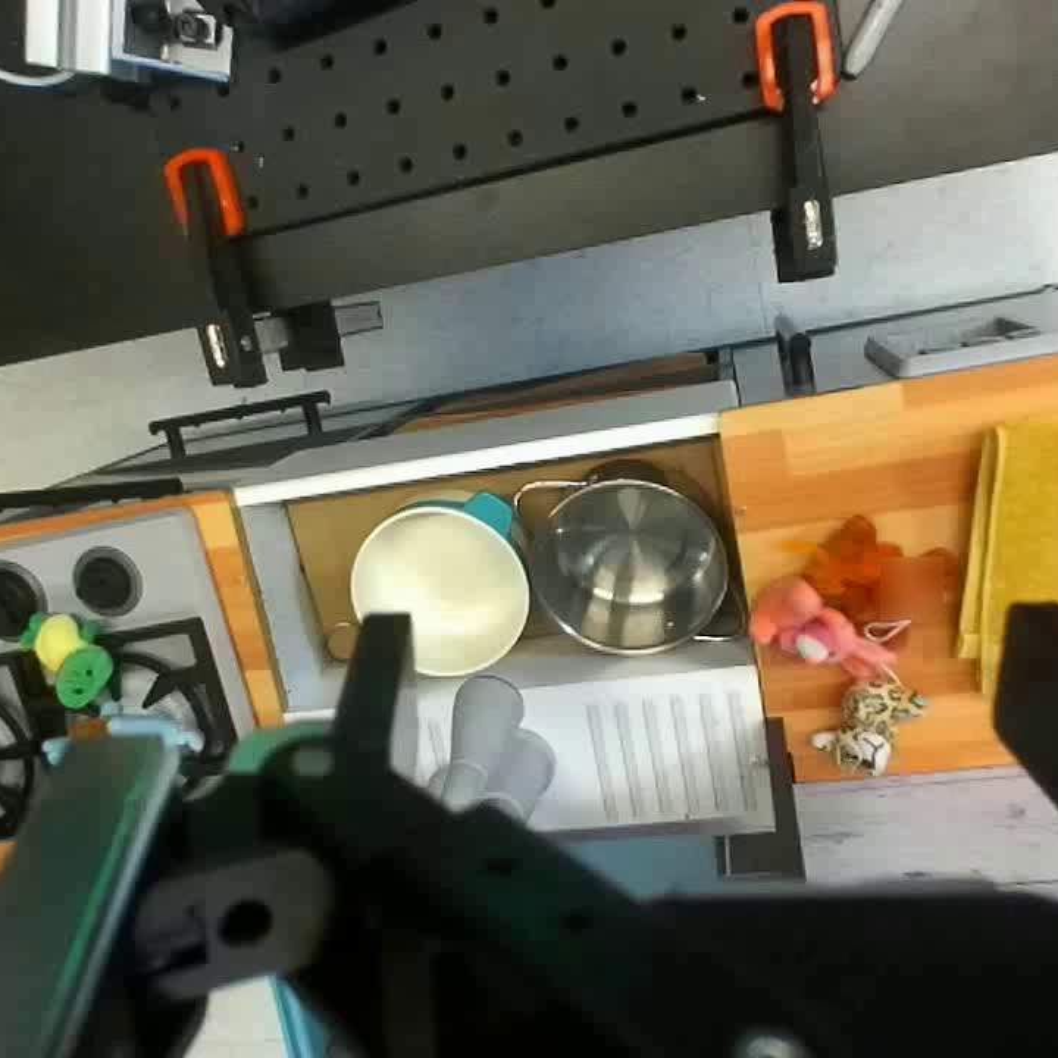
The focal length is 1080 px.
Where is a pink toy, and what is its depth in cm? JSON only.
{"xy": [811, 634], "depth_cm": 62.5}
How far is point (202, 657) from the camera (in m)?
0.74
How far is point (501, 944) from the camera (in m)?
0.08
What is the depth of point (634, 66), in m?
0.47
